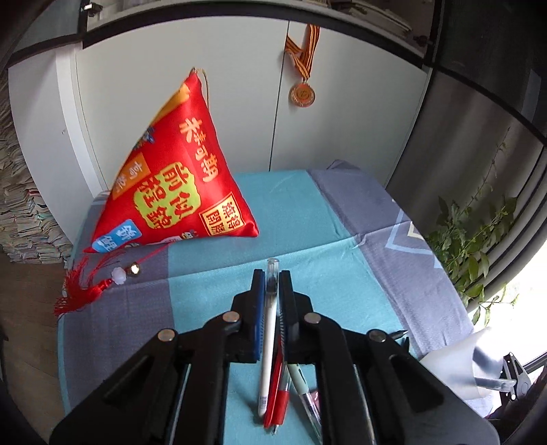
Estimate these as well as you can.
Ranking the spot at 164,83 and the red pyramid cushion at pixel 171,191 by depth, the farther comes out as the spot at 164,83.
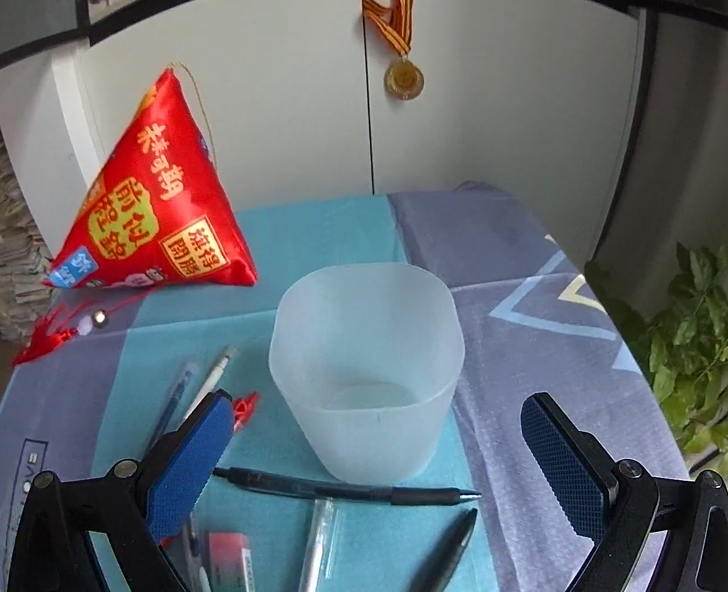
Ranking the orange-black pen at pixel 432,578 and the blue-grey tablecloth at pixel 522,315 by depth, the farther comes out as the blue-grey tablecloth.
